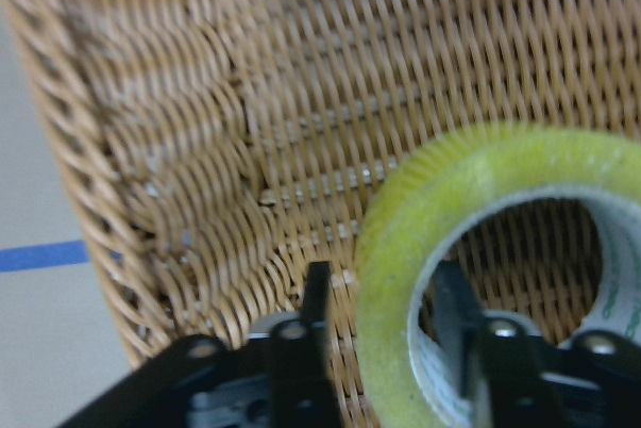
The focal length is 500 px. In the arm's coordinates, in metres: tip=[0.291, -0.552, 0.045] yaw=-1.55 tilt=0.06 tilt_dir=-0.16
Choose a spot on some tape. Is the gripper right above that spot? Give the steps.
Tape: at (509, 167)
Where the gripper would land: (384, 291)
Error right in the picture ≈ 0.032 m
Error up in the picture ≈ 0.042 m
Picture right, in the arm's axes = (cos(yaw), sin(yaw)) = (cos(-1.55), sin(-1.55)) = (0.021, -1.000)
Picture up, in the arm's axes = (-sin(yaw), cos(yaw)) = (1.000, 0.021)
Move = error right · picture right + error up · picture up = 0.032 · (0.021, -1.000) + 0.042 · (1.000, 0.021) = (0.043, -0.031) m
New position = tip + move = (0.291, -0.552) + (0.043, -0.031) = (0.334, -0.583) m
Distance to move = √(0.043² + (-0.031)²) = 0.053 m
Lined up (within 0.02 m)? 0.053 ≥ 0.02, so no
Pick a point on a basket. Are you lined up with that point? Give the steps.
Basket: at (213, 76)
Where the gripper would land: (384, 291)
Error right in the picture ≈ -0.062 m
Error up in the picture ≈ 0.069 m
Picture right, in the arm's axes = (cos(yaw), sin(yaw)) = (cos(-1.55), sin(-1.55)) = (0.021, -1.000)
Picture up, in the arm's axes = (-sin(yaw), cos(yaw)) = (1.000, 0.021)
Move = error right · picture right + error up · picture up = -0.062 · (0.021, -1.000) + 0.069 · (1.000, 0.021) = (0.068, 0.063) m
New position = tip + move = (0.291, -0.552) + (0.068, 0.063) = (0.359, -0.489) m
Distance to move = √(0.068² + 0.063²) = 0.093 m
Lined up (within 0.02 m)? 0.093 ≥ 0.02, so no
